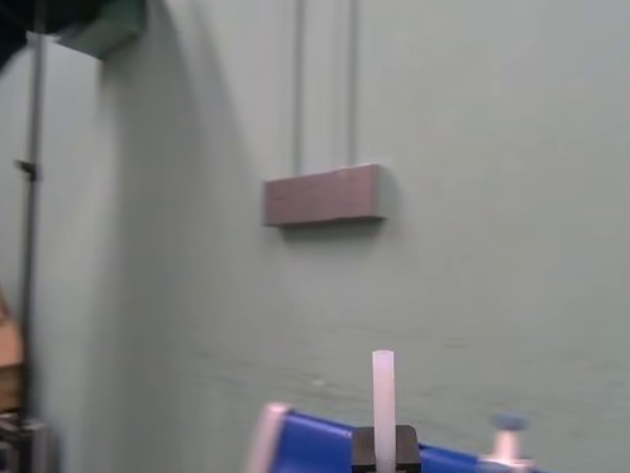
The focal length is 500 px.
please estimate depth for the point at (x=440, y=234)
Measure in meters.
About 0.754 meters.
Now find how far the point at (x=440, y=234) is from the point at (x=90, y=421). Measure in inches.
About 48.1 inches.
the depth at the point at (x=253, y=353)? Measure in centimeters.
About 101.2 centimeters.
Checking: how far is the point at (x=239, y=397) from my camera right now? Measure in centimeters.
About 102.8 centimeters.
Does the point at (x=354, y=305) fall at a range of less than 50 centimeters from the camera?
No.
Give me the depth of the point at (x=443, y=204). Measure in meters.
About 0.756 meters.
